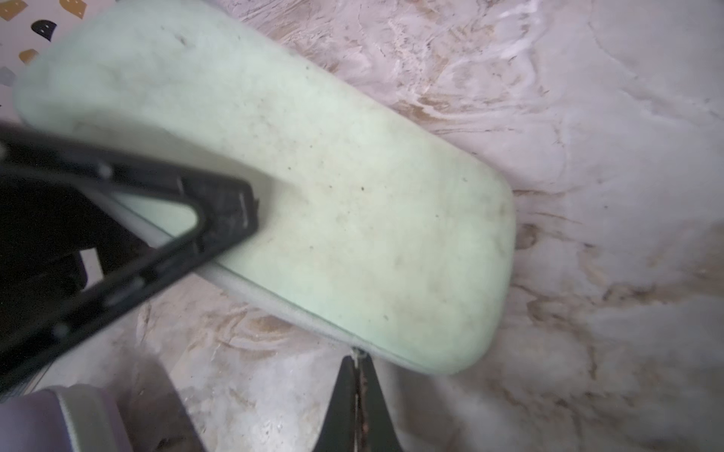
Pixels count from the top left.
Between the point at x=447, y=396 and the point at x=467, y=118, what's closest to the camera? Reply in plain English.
The point at x=447, y=396 is nearer.
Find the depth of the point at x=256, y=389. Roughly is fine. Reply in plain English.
About 13 cm.
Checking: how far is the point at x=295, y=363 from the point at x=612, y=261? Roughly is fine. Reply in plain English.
The distance is about 15 cm.
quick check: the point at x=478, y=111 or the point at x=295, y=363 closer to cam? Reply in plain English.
The point at x=295, y=363 sits closer.
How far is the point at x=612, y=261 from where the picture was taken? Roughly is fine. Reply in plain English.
The point at x=612, y=261 sits about 11 cm away.
